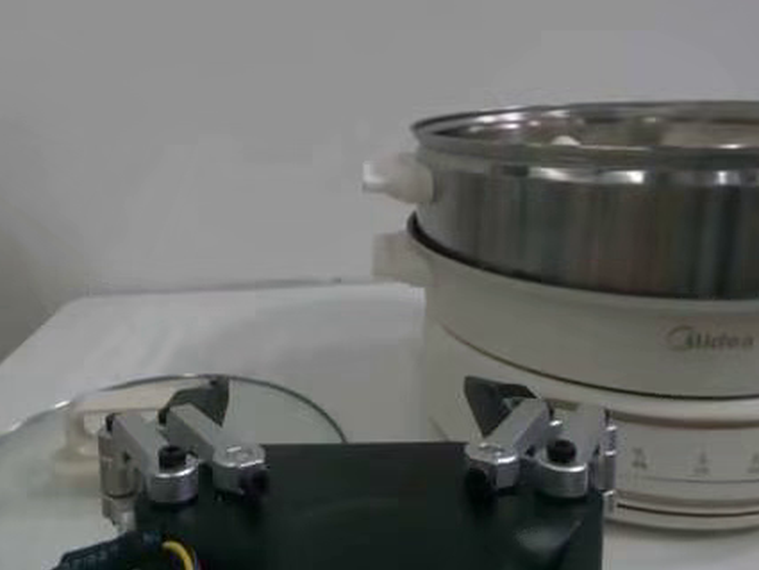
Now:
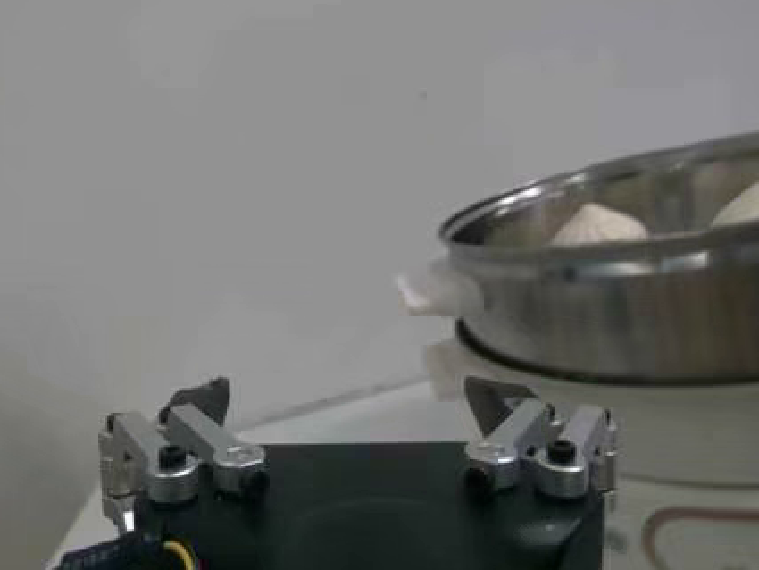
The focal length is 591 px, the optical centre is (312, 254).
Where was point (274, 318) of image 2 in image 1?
[254, 193]
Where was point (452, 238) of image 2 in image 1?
[423, 135]
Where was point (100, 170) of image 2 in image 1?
[112, 6]
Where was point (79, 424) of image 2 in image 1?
[52, 253]
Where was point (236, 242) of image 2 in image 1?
[233, 109]
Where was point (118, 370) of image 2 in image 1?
[97, 210]
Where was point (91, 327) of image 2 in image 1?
[78, 163]
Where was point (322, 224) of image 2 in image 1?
[320, 110]
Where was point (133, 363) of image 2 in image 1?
[112, 206]
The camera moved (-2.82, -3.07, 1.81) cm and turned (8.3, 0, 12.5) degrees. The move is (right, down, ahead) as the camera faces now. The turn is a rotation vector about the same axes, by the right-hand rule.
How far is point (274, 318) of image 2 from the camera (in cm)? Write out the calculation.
Same point in image 1: (254, 193)
Lens distortion: small
Corrected for the turn = (254, 193) rotated by (-8.3, 0, -12.5) degrees = (252, 292)
Disparity in y = 292 - 318 = -26 px
Pixels from centre = 292 - 254 = 38 px
Depth = (focal length * move down - pixels from centre * move ahead) / disparity = (591 * (-3.07) - 38 * 1.81) / (-26) = (-1814.37 - 68.78) / (-26) = -1883.15 / (-26) = 72.4 cm
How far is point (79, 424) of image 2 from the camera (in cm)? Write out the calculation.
Same point in image 1: (52, 253)
Lens distortion: small
Corrected for the turn = (52, 253) rotated by (-8.3, 0, -12.5) degrees = (63, 396)
Disparity in y = 396 - 424 = -28 px
Pixels from centre = 396 - 254 = 142 px
Depth = (focal length * move down - pixels from centre * move ahead) / disparity = (591 * (-3.07) - 142 * 1.81) / (-28) = (-1814.37 - 257.02) / (-28) = -2071.39 / (-28) = 74.0 cm
